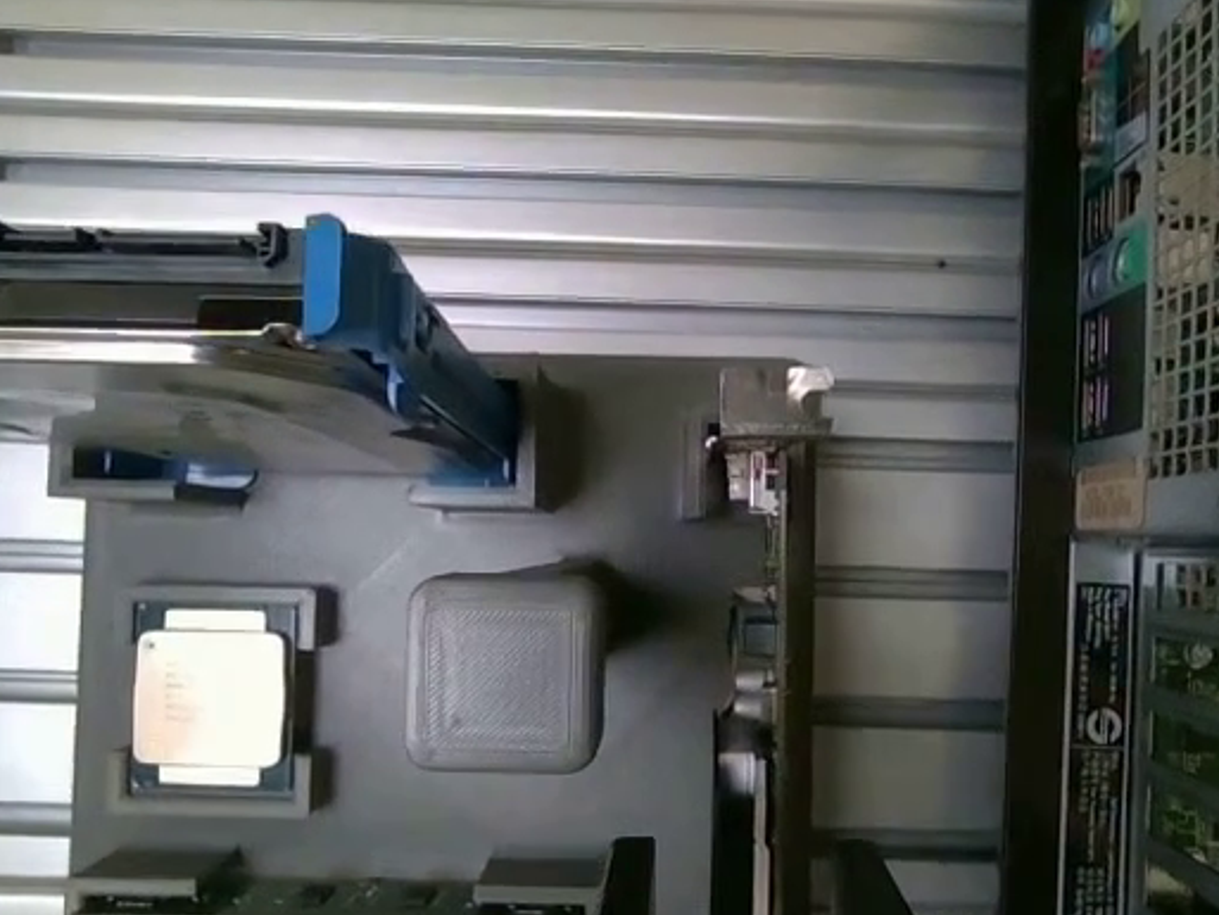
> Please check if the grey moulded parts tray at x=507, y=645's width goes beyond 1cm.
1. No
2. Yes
2
